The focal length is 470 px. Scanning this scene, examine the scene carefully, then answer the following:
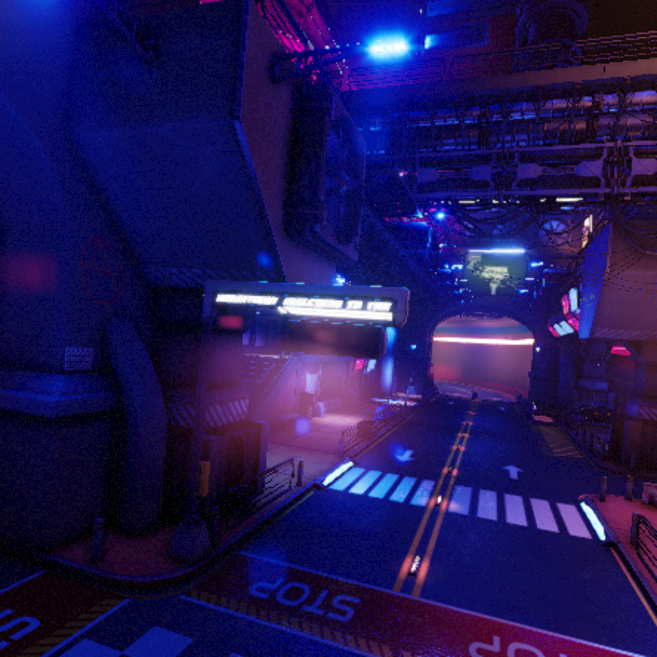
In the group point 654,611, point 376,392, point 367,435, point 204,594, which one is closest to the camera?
point 204,594

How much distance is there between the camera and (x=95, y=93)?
12.0 meters

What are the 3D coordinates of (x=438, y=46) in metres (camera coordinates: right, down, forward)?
(16.15, -41.34, 71.22)

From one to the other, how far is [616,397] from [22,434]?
5877 centimetres

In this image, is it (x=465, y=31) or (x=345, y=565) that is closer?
(x=345, y=565)

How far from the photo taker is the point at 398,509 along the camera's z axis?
57.7ft

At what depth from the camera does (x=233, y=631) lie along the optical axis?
954cm

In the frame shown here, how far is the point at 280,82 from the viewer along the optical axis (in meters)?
11.8

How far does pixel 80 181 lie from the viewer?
12.7 meters

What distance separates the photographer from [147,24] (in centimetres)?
1154

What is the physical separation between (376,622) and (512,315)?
54.6 m

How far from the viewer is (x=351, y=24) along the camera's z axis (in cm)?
7084

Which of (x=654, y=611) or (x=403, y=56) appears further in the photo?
(x=403, y=56)

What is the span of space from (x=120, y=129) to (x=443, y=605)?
45.7 ft

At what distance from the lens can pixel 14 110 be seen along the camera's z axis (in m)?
10.9

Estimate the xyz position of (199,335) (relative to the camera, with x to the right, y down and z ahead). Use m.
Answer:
(-4.21, 0.23, 15.30)

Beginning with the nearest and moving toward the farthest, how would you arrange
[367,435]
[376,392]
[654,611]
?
[654,611], [367,435], [376,392]

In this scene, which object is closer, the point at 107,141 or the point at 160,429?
the point at 107,141

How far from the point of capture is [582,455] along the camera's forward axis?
30.9 meters

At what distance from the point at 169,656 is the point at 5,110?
1222cm

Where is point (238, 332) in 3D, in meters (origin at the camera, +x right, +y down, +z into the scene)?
(-3.21, 0.15, 16.87)

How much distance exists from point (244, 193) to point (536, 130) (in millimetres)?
18613

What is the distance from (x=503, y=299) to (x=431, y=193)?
35.9 metres
